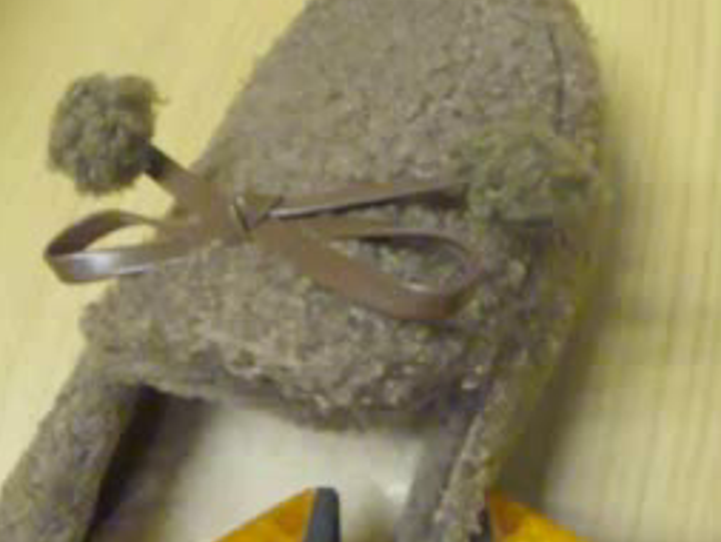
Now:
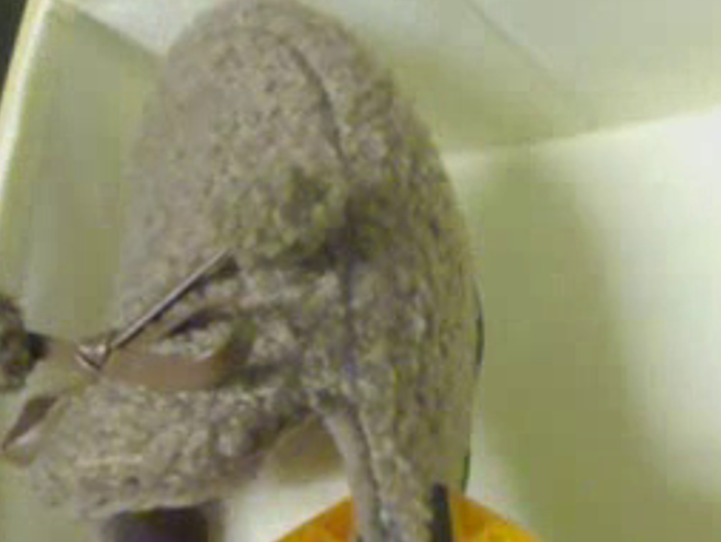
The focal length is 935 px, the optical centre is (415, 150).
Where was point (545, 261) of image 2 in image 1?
out of view
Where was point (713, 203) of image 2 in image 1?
out of view
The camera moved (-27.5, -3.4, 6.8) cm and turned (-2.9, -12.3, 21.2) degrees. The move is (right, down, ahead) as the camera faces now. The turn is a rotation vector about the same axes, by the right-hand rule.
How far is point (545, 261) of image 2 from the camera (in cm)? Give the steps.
Same point in image 1: out of view, so can't triangulate
Estimated depth ≈ 29.4 cm
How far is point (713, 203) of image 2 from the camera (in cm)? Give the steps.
Same point in image 1: out of view, so can't triangulate
Estimated depth ≈ 27.1 cm
